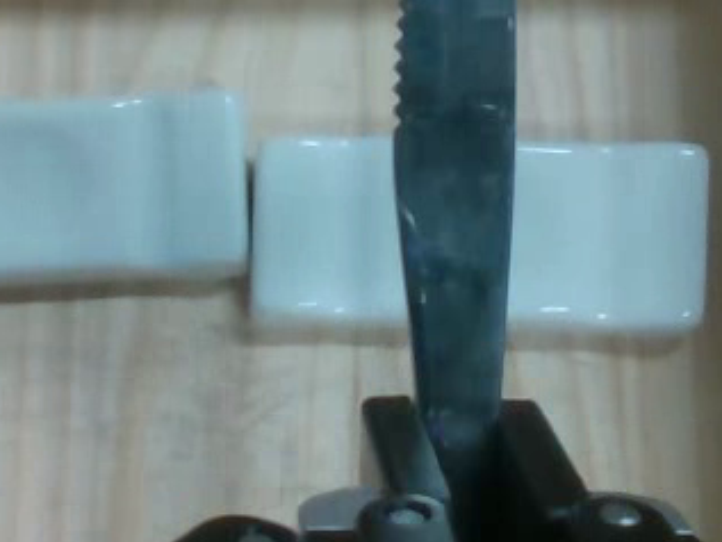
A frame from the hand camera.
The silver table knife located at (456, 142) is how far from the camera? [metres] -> 0.173
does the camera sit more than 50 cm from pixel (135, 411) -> no
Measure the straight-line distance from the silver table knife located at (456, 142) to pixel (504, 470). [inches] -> 1.6
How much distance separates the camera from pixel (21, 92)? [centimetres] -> 35.2
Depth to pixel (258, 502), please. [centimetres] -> 33.5
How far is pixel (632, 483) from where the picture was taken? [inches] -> 13.4
